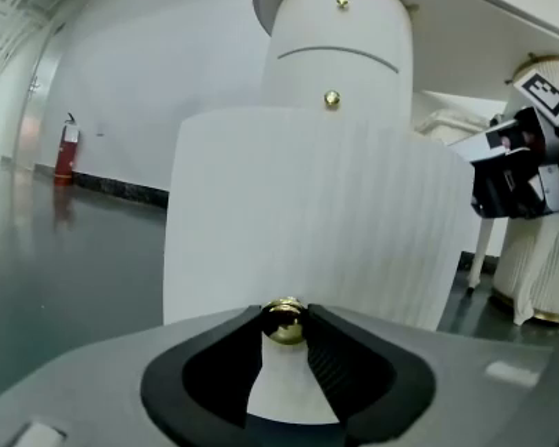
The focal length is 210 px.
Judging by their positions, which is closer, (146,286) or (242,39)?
(146,286)

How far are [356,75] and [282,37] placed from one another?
19.2 centimetres

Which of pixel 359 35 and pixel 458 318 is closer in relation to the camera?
pixel 359 35

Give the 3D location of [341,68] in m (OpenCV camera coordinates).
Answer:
(0.108, -0.275, 0.303)

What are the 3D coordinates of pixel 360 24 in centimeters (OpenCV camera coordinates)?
(15.2, -38.1, 28.0)

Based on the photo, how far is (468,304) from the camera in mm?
418

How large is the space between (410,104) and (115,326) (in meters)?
0.671

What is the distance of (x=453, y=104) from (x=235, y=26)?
3.703 ft

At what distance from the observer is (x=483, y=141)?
0.473 feet

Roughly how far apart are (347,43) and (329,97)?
12.7 cm

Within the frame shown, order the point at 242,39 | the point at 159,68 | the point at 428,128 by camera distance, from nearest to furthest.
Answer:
1. the point at 428,128
2. the point at 242,39
3. the point at 159,68

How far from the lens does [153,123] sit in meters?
0.966

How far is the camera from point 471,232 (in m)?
0.693

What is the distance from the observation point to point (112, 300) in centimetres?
28.1

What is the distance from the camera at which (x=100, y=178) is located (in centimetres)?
109.2

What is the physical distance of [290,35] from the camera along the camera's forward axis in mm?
328

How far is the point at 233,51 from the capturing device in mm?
833

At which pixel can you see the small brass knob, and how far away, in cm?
(285, 322), 10.9 cm
